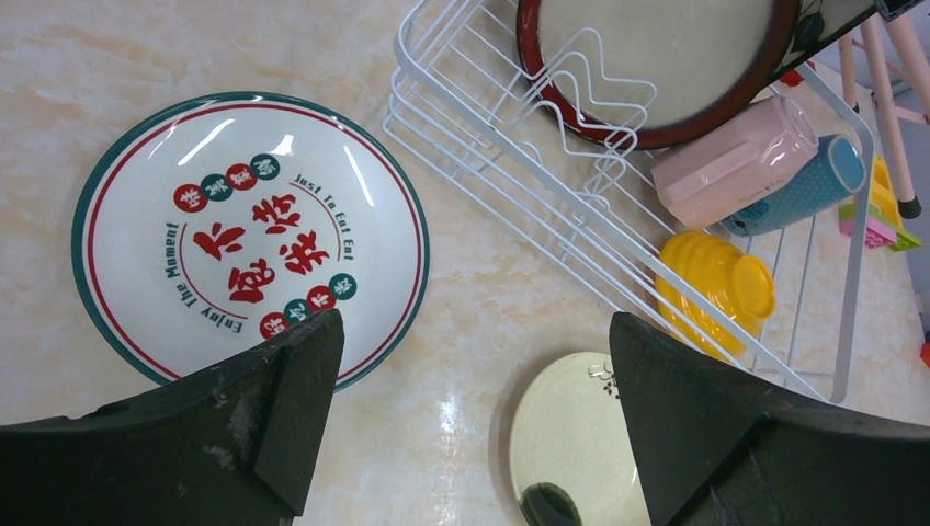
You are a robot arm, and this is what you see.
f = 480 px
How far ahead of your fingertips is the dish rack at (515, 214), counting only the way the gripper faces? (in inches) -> Roughly 8.2 in ahead of the tips.
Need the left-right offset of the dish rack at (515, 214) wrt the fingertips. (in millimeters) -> My estimate is 36 mm right.
